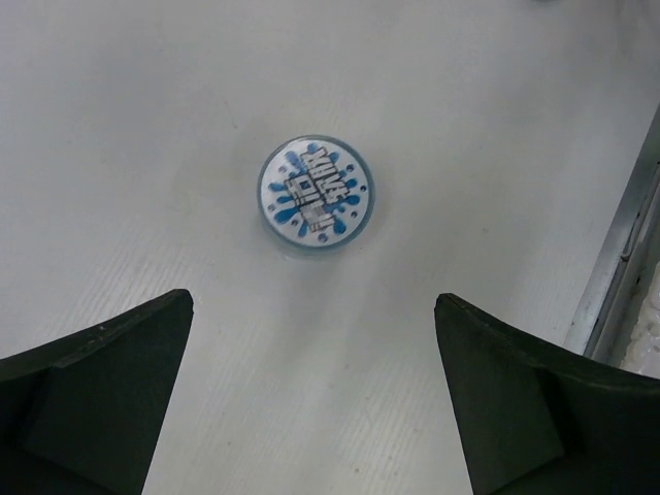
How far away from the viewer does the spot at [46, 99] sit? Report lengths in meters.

Estimated at 0.266 meters.

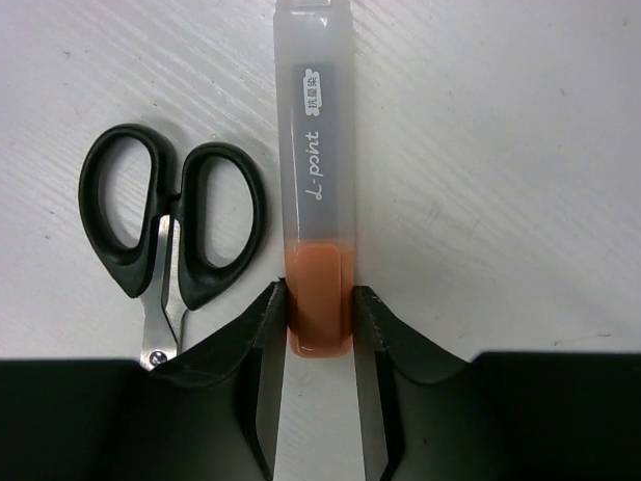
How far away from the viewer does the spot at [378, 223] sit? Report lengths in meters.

Estimated at 0.145 meters.

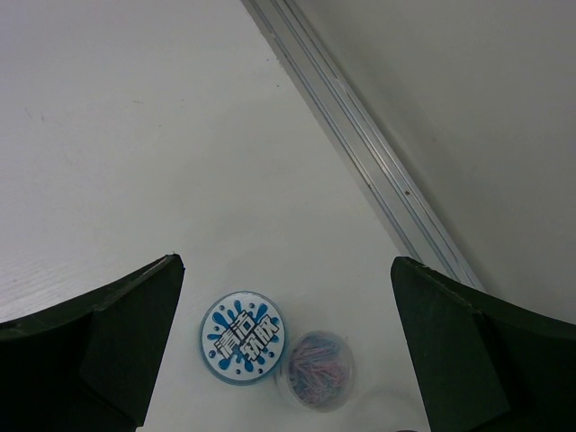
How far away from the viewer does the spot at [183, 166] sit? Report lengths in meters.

Estimated at 0.355 meters.

